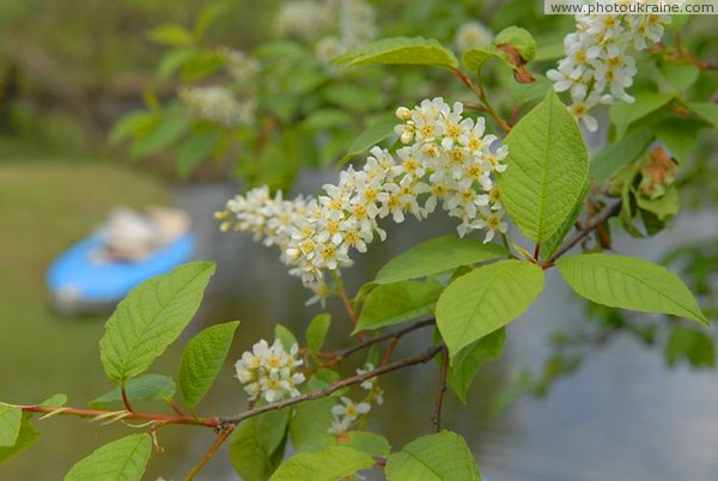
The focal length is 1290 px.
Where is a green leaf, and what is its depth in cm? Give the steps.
Position in the image: (543, 169)
Opposite edges: (533, 239), (552, 89)
Size in the image = √((552 - 533)² + (239 - 89)²) = 151 px
Real size ≈ 5.7 cm
Depth = focal length × real size / size in the image = 1290 × 5.7 / 151 = 48.7 cm
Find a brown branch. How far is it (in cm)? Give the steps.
Position in the image: (335, 385)
Opposite edges: (220, 424), (440, 349)
Size in the image = √((440 - 220)² + (424 - 349)²) = 232 px
Real size ≈ 9.7 cm
Depth = focal length × real size / size in the image = 1290 × 9.7 / 232 = 53.9 cm
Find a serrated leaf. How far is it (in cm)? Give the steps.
Position in the image: (630, 285)
Opposite edges: (557, 263), (705, 317)
Size in the image = √((705 - 557)² + (317 - 263)²) = 158 px
Real size ≈ 5.8 cm
Depth = focal length × real size / size in the image = 1290 × 5.8 / 158 = 47.4 cm
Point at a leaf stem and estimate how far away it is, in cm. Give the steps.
Position in the image: (440, 391)
Opposite edges: (436, 432), (445, 346)
Size in the image = √((445 - 436)² + (432 - 346)²) = 86 px
Real size ≈ 3.5 cm
Depth = focal length × real size / size in the image = 1290 × 3.5 / 86 = 52.5 cm
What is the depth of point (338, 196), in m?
0.504
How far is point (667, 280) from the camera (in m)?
0.474
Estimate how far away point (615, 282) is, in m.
0.477
